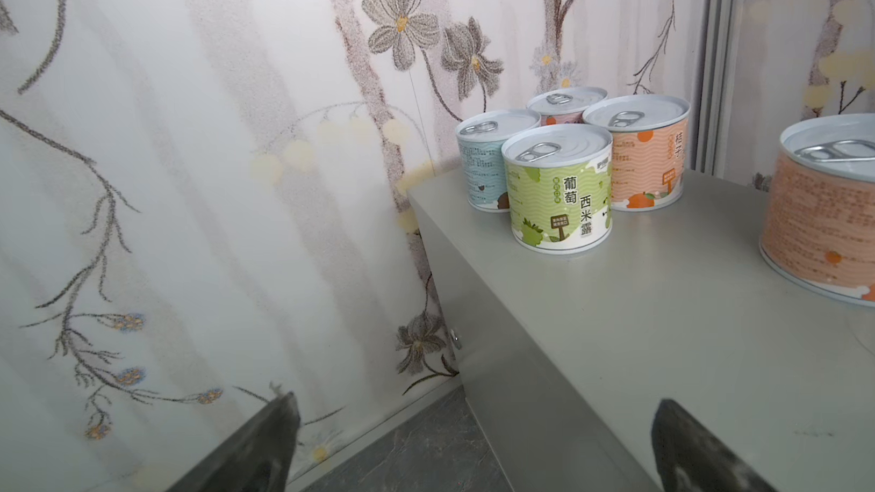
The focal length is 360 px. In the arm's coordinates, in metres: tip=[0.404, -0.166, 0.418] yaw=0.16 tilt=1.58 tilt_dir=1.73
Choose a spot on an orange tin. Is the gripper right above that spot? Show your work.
Orange tin: at (869, 225)
Going straight down, the gripper lands: below the image
Offset right in the image ≈ 0.174 m
Offset up in the image ≈ 0.072 m
Image right, in the arm's axes = (cos(yaw), sin(yaw)) = (cos(0.16), sin(0.16)) = (0.987, 0.159)
Image up, in the arm's axes = (-sin(yaw), cos(yaw)) = (-0.159, 0.987)
Move = offset right × image right + offset up × image up = 0.174 × (0.987, 0.159) + 0.072 × (-0.159, 0.987) = (0.160, 0.099) m
New position = tip + move = (0.404, -0.166) + (0.160, 0.099) = (0.564, -0.067) m
Distance to move = √(0.160² + 0.099²) = 0.188 m
Lined up (within 0.02 m)? 0.188 ≥ 0.02, so no
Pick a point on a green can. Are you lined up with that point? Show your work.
Green can: at (558, 158)
Going straight down, the gripper lands: below the image
Offset right in the image ≈ 0.059 m
Offset up in the image ≈ 0.156 m
Image right, in the arm's axes = (cos(yaw), sin(yaw)) = (cos(0.16), sin(0.16)) = (0.987, 0.159)
Image up, in the arm's axes = (-sin(yaw), cos(yaw)) = (-0.159, 0.987)
Move = offset right × image right + offset up × image up = 0.059 × (0.987, 0.159) + 0.156 × (-0.159, 0.987) = (0.033, 0.163) m
New position = tip + move = (0.404, -0.166) + (0.033, 0.163) = (0.437, -0.003) m
Distance to move = √(0.033² + 0.163²) = 0.166 m
Lined up (within 0.02 m)? 0.166 ≥ 0.02, so no
